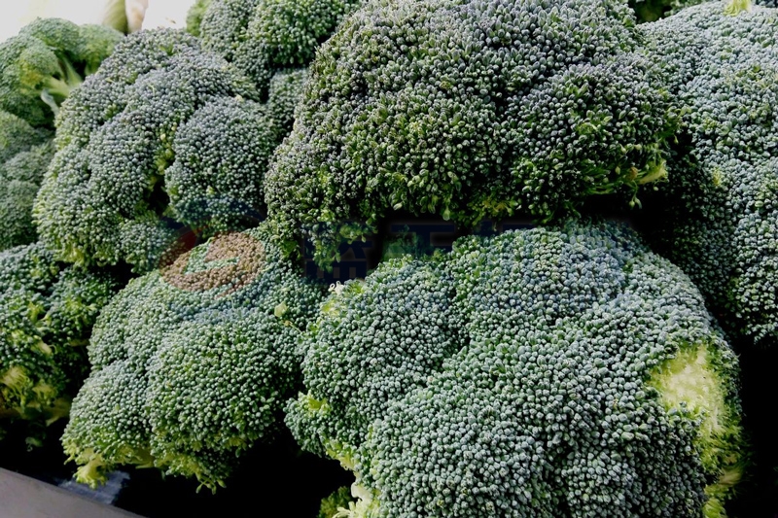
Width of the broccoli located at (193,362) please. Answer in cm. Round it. 13 cm
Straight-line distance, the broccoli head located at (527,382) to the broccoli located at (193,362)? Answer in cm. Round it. 14 cm
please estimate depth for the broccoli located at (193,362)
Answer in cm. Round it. 34 cm
